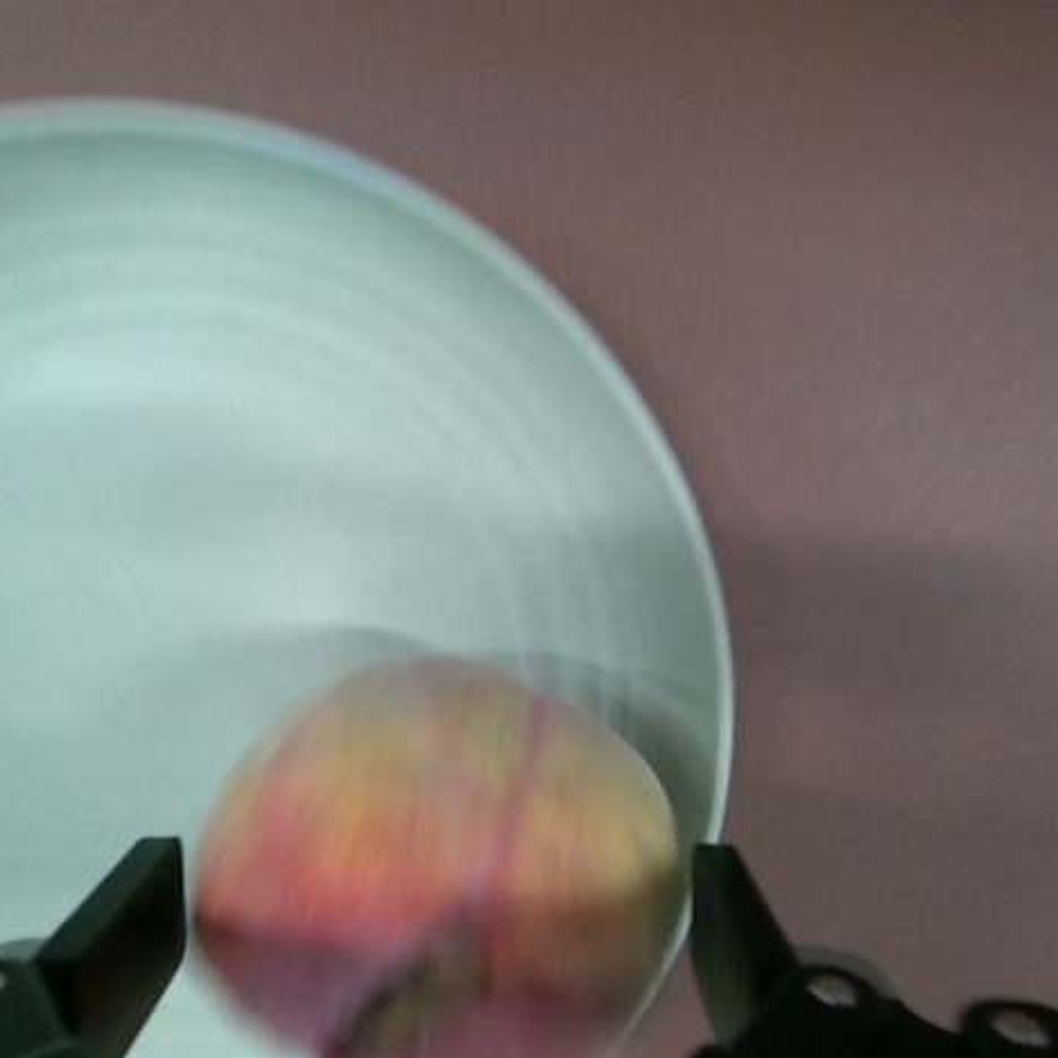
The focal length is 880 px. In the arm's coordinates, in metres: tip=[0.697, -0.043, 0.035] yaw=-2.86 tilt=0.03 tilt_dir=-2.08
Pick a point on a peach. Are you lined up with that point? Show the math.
Peach: at (439, 882)
Where the gripper would land: (445, 864)
Error right in the image ≈ 0.000 m
Error up in the image ≈ 0.016 m (measured parallel to the ground, though from here the point appears below the landing spot)
Image right, in the arm's axes = (cos(yaw), sin(yaw)) = (cos(-2.86), sin(-2.86)) = (-0.961, -0.278)
Image up, in the arm's axes = (-sin(yaw), cos(yaw)) = (0.278, -0.961)
Move = error right * image right + error up * image up = 0.000 * (-0.961, -0.278) + 0.016 * (0.278, -0.961) = (0.004, -0.015) m
Goal = tip + move = (0.697, -0.043) + (0.004, -0.015) = (0.701, -0.058) m
Length of the move = sqrt(0.004^2 + (-0.015)^2) = 0.016 m
Lined up (within 0.02 m)? 0.016 < 0.02, so yes
